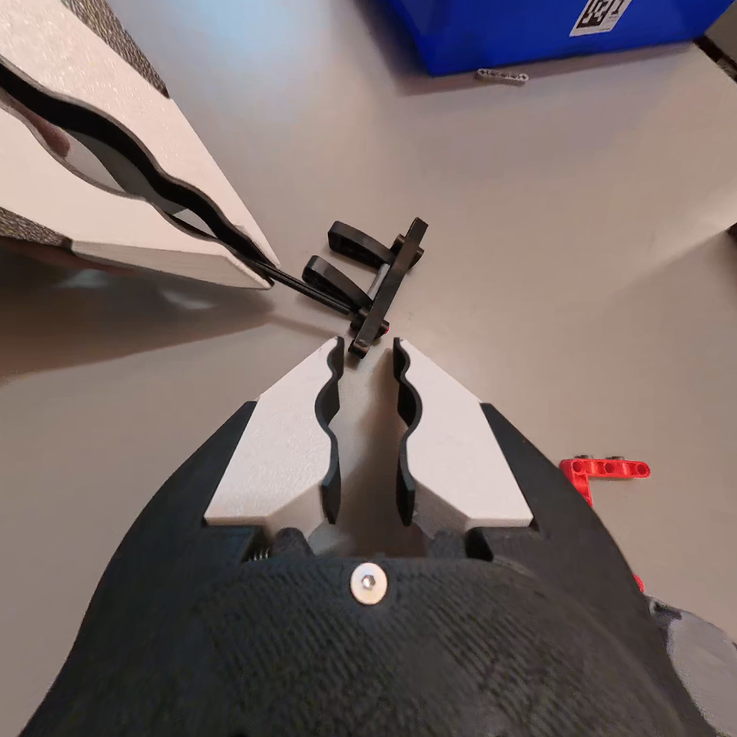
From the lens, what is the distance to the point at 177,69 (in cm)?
20.7

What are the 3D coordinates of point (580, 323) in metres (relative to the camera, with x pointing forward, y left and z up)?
(0.177, -0.121, 0.026)

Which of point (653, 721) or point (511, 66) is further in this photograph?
point (511, 66)

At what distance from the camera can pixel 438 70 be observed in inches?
8.83

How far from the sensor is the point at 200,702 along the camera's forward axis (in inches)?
1.52

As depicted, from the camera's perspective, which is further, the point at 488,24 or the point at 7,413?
the point at 488,24

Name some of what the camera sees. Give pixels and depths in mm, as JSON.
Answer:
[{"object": "small grey beam", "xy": [502, 75], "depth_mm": 232}, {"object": "assembly", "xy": [387, 287], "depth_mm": 155}, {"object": "blue bin", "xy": [550, 32], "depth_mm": 226}, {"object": "axle", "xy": [315, 293], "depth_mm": 143}]

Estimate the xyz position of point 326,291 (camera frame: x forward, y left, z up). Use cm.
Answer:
(15.5, 2.1, 3.9)

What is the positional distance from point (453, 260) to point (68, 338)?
0.666 feet

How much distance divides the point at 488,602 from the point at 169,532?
2.31 inches

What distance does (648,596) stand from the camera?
0.12m

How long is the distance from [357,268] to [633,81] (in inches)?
11.47

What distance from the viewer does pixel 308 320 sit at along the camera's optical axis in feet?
0.53

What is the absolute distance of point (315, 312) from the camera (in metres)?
0.16

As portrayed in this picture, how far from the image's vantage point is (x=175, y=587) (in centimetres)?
5.2

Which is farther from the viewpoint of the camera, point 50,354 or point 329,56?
point 329,56

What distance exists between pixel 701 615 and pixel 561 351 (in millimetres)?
130

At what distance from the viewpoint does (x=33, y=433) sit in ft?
0.44
